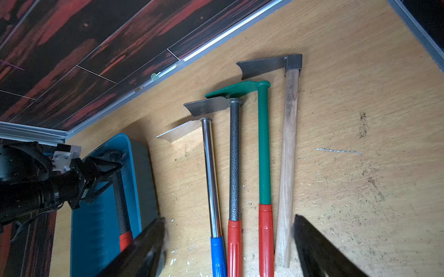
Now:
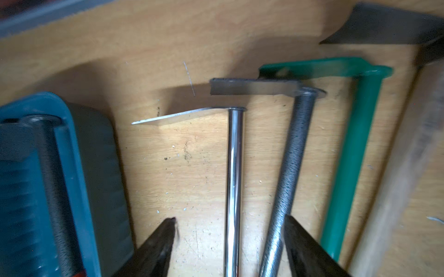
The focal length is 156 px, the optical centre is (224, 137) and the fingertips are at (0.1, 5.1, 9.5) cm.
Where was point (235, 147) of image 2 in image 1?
[206, 137]
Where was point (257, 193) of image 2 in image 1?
[225, 164]
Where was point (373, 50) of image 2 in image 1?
[266, 76]
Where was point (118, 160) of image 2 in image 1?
[150, 168]
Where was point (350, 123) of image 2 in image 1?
[258, 110]
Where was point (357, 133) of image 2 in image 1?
[261, 114]
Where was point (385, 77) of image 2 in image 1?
[268, 85]
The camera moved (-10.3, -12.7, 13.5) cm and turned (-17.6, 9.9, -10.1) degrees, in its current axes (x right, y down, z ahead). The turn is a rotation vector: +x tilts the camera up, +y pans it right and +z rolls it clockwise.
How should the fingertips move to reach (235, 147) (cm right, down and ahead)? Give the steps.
Same point in image 1: (206, 137)
Lens distortion: small
Without the rotation = (206, 137) rotated by (17.6, -9.9, 10.1) degrees = (181, 81)
Parallax in y = 81 - 147 = -66 px
Pixels from centre = 81 - 137 = -56 px
Depth = (focal length * move down - pixels from centre * move ahead) / parallax = (156 * (-12.7) - (-56) * 13.5) / (-66) = (-1981.2 - (-756)) / (-66) = -1225.2 / (-66) = 18.6 cm
Right of the camera = (x - centre x) * depth / focal length = (235 - 224) * 18.6 / 156 = 1.3 cm
Down from the camera = (y - centre y) * depth / focal length = (147 - 137) * 18.6 / 156 = 1.2 cm
Offset = (right, down, depth) - fingertips = (1.3, 1.2, 18.6) - (0.1, 5.1, 9.5) = (1.2, -3.9, 9.1) cm
If I closed now, would that point be between the fingertips? no
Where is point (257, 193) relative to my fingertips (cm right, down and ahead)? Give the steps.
Same point in image 1: (225, 164)
Lens distortion: small
Without the rotation = (225, 164) rotated by (17.6, -9.9, 10.1) degrees = (197, 113)
Parallax in y = 113 - 193 = -80 px
Pixels from centre = 113 - 137 = -24 px
Depth = (focal length * move down - pixels from centre * move ahead) / parallax = (156 * (-12.7) - (-24) * 13.5) / (-80) = (-1981.2 - (-324)) / (-80) = -1657.2 / (-80) = 20.7 cm
Right of the camera ≈ 4.5 cm
Down from the camera ≈ 7.1 cm
Offset = (right, down, depth) - fingertips = (4.5, 7.1, 20.7) - (0.1, 5.1, 9.5) = (4.4, 2.0, 11.2) cm
If I closed now, would that point be between the fingertips? no
